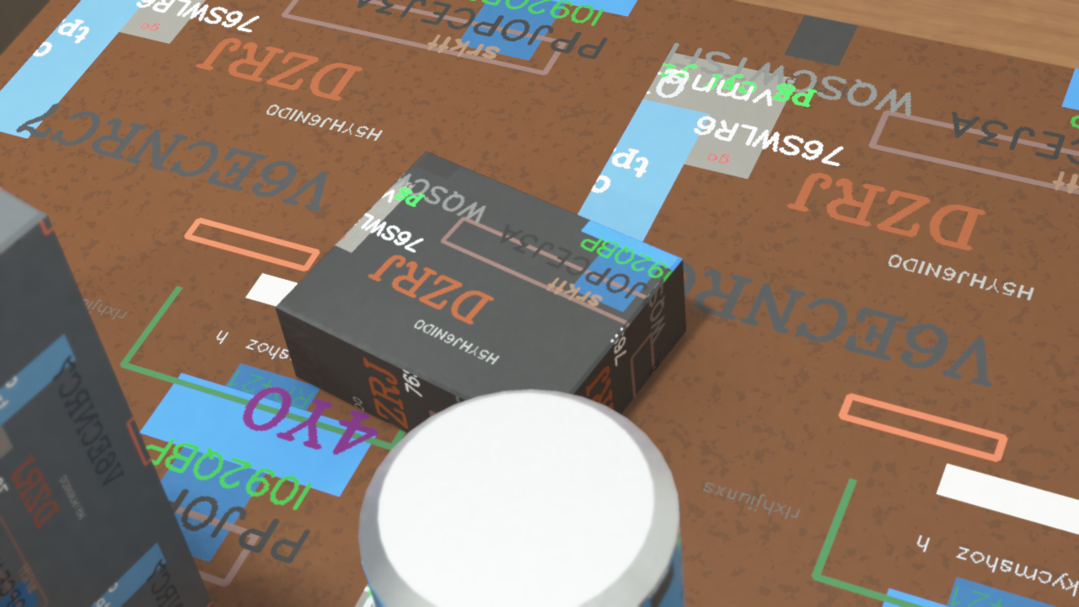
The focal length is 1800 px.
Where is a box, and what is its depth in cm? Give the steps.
Position in the image: (480, 301)
Edge pixels: (326, 254), (642, 386)
Size in pixels = sqrt((642 - 326)^2 + (386 - 254)^2) = 342 px
Physical size ≈ 9.1 cm
Distance from the camera = focal length * physical size / size in pixels = 1800 * 9.1 / 342 = 47.9 cm
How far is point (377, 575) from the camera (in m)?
0.29
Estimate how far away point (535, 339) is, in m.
0.45
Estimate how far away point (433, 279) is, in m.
0.47
